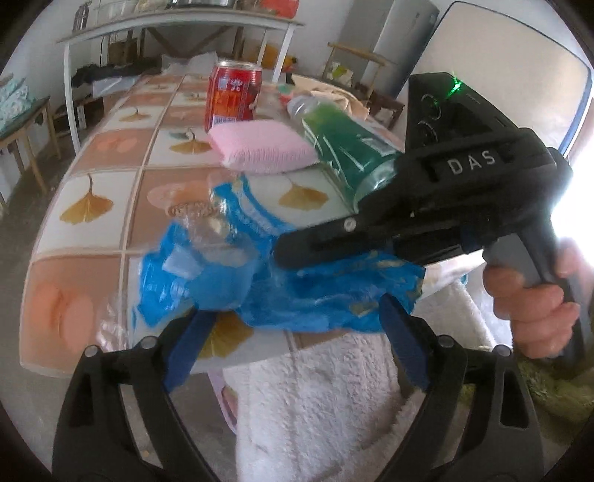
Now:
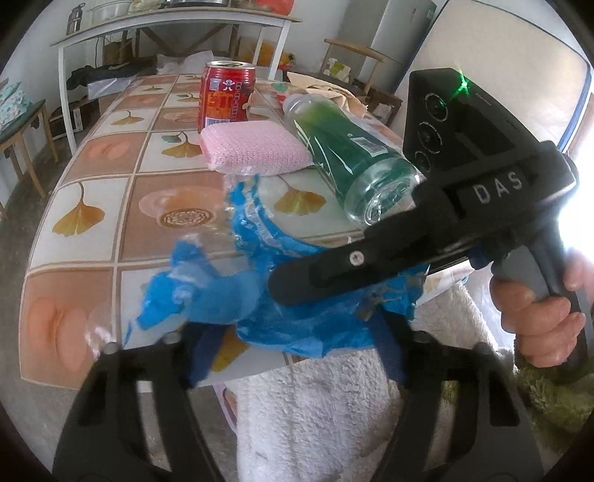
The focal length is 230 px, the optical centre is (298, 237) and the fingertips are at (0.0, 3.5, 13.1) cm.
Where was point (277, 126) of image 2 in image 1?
[282, 126]
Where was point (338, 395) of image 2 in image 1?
[339, 386]
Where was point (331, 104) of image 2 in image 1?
[336, 106]
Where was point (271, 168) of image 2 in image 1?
[279, 165]
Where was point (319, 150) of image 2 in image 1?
[327, 148]
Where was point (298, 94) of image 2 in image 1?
[303, 96]
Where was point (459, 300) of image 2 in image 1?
[458, 297]
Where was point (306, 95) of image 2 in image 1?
[311, 97]
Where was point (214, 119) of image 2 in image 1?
[221, 118]
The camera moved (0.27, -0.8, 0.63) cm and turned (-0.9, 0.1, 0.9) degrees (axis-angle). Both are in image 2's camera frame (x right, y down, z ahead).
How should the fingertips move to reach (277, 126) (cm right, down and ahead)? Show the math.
Match in image 1: (282, 126)
Lens distortion: small
Without the rotation = (282, 126) rotated by (0.9, -0.1, -0.9) degrees = (280, 122)
Disparity in y = 122 - 126 = -4 px, too small to triangulate
Estimated depth: about 22.9 cm
Right of the camera: about -2.3 cm
Down from the camera: about -12.0 cm
From the fingertips = (right, down, depth) - fingertips = (-2.3, -12.0, 22.9) - (0.0, 3.5, 13.1) = (-2.3, -15.5, 9.8) cm
Would closing now pinch that exact spot? no
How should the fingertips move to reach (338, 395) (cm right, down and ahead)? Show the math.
Match in image 1: (339, 386)
Lens distortion: too large to triangulate
Estimated depth: about 12.9 cm
Right of the camera: about 2.7 cm
Down from the camera: about 10.9 cm
From the fingertips = (right, down, depth) - fingertips = (2.7, 10.9, 12.9) - (0.0, 3.5, 13.1) = (2.7, 7.4, -0.2) cm
Would closing now pinch that exact spot? no
